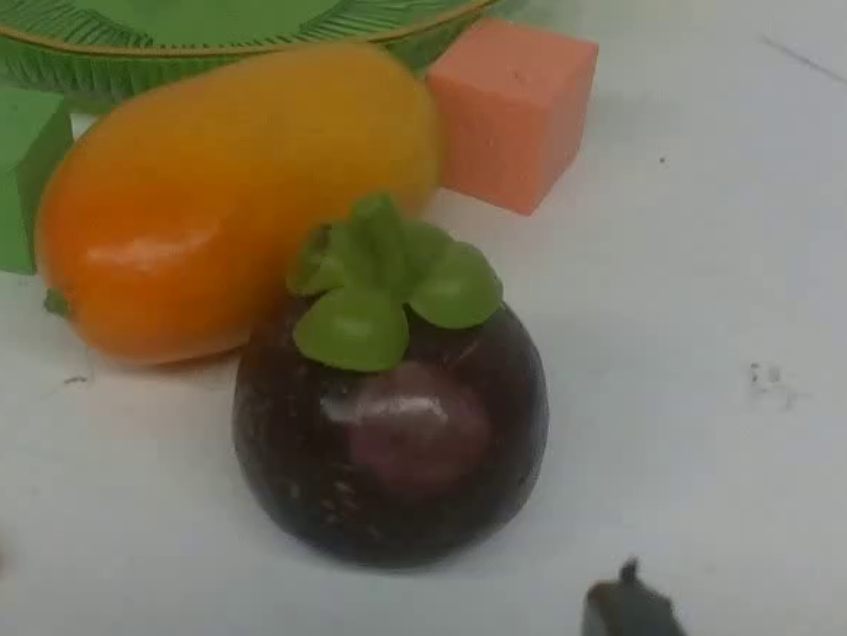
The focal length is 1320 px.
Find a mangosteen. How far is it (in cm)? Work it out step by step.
Pixel: (392, 405)
Edges: (313, 548), (484, 255)
Size in pixels = √((484 - 313)² + (548 - 255)²) = 339 px
Physical size ≈ 6.5 cm
Depth = focal length · physical size / size in pixels = 1320 · 6.5 / 339 = 25.3 cm
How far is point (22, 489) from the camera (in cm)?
29.1
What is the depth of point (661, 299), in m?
0.333
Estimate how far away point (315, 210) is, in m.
0.291
